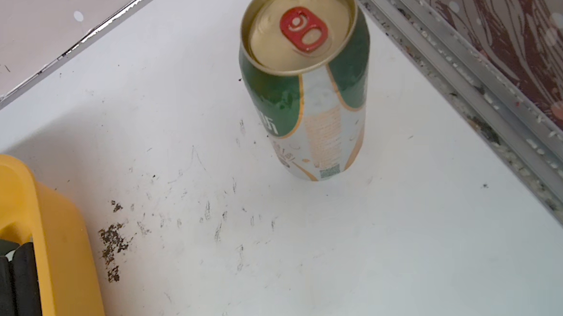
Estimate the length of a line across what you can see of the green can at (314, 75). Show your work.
Physical size: about 6.1 cm
Edges: (241, 72), (367, 78)
Size in pixels = sqrt((367 - 241)^2 + (78 - 72)^2) = 126 px
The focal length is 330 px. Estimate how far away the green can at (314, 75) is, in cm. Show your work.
Depth = focal length * physical size / size in pixels = 330 * 6.1 / 126 = 16.0 cm
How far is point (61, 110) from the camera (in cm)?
34.0
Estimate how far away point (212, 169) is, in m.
0.27
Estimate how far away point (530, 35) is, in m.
0.23
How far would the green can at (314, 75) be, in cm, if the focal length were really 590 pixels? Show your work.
Depth = focal length * physical size / size in pixels = 590 * 6.1 / 126 = 28.6 cm
